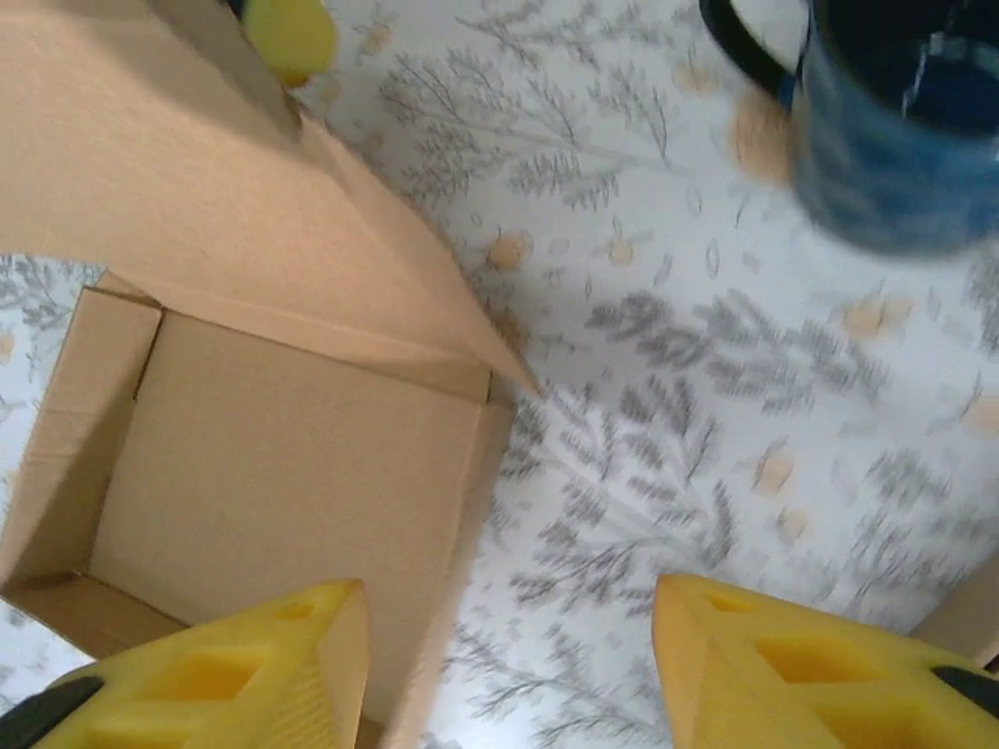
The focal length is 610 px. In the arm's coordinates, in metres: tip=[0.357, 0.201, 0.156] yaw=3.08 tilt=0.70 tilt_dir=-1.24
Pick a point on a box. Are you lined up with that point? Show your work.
Box: at (275, 414)
Going straight down, the gripper lands at: (627, 539)
Error right in the image ≈ -0.157 m
Error up in the image ≈ 0.055 m
Image right, in the arm's axes = (cos(yaw), sin(yaw)) = (cos(3.08), sin(3.08)) = (-0.998, 0.062)
Image up, in the arm's axes = (-sin(yaw), cos(yaw)) = (-0.062, -0.998)
Move = error right · image right + error up · image up = -0.157 · (-0.998, 0.062) + 0.055 · (-0.062, -0.998) = (0.153, -0.065) m
Target = tip + move = (0.357, 0.201) + (0.153, -0.065) = (0.510, 0.136) m
Distance to move = √(0.153² + (-0.065)²) = 0.166 m
Lined up (within 0.02 m)? 0.166 ≥ 0.02, so no
